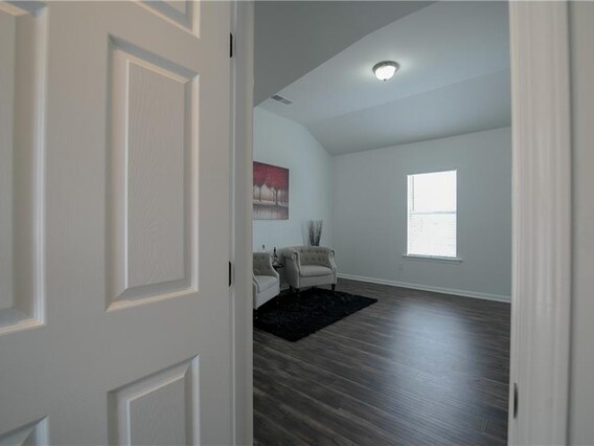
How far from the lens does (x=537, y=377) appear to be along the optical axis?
1.53ft

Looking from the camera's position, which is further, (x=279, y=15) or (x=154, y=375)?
(x=279, y=15)

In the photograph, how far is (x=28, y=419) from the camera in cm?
56

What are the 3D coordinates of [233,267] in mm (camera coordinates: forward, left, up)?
(981, 219, -156)

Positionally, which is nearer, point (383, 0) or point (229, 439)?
point (229, 439)

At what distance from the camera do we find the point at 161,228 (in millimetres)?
771

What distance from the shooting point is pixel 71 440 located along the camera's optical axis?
2.03ft

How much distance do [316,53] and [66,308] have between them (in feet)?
7.45

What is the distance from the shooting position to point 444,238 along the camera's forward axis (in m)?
4.89

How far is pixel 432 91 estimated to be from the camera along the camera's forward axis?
12.8ft

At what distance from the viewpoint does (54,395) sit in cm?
59

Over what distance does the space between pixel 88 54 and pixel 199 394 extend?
933 millimetres

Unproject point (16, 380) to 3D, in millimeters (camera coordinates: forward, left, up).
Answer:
(540, 520, -293)

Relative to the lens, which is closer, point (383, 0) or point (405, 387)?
point (383, 0)

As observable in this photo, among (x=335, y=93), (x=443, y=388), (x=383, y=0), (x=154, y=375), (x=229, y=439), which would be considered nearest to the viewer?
(x=154, y=375)

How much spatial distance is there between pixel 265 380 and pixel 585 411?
7.14ft

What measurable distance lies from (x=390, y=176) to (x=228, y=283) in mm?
5117

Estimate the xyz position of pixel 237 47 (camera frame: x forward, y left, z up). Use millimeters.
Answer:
(1010, 210, 632)

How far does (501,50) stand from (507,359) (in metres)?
3.16

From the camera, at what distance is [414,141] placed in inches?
202

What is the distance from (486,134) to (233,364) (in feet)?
17.0

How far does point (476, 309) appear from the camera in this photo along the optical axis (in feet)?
12.9

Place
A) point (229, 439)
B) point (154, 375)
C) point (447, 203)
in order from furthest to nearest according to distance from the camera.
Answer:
point (447, 203), point (229, 439), point (154, 375)
